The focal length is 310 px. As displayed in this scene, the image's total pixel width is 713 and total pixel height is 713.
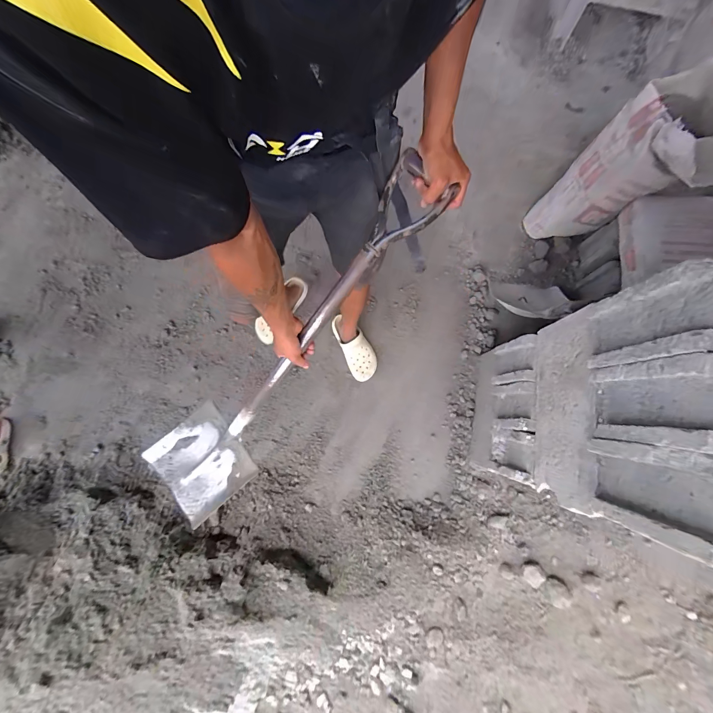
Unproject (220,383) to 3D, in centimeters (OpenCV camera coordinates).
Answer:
(-52.2, 10.3, 117.9)

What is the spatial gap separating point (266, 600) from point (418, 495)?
576 mm

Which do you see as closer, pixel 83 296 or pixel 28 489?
pixel 28 489

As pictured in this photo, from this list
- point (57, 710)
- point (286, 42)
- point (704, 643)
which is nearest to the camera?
point (286, 42)

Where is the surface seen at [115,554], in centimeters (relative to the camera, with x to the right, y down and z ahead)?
(-73.6, 60.4, 93.8)

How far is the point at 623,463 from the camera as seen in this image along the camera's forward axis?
19.35 inches

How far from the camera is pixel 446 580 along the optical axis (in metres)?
1.060

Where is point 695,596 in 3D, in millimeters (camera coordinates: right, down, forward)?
(1189, 844, 1078)

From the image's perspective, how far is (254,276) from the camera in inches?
16.48

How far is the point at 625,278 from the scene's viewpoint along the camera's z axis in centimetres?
100.9

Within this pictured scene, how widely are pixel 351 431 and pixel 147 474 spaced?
76.1cm

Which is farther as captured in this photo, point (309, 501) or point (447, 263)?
point (447, 263)

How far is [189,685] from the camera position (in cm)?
88.6

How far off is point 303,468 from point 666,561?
1.299m

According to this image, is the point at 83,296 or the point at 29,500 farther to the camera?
the point at 83,296

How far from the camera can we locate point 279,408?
46.02 inches

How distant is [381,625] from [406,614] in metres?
0.091

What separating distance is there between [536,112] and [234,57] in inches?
74.89

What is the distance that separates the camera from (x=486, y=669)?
100.9 cm

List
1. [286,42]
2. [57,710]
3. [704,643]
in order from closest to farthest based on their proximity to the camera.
[286,42] < [57,710] < [704,643]

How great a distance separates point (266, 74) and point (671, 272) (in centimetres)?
54.9

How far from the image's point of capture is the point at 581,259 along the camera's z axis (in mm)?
1241

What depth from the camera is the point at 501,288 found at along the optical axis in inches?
48.52
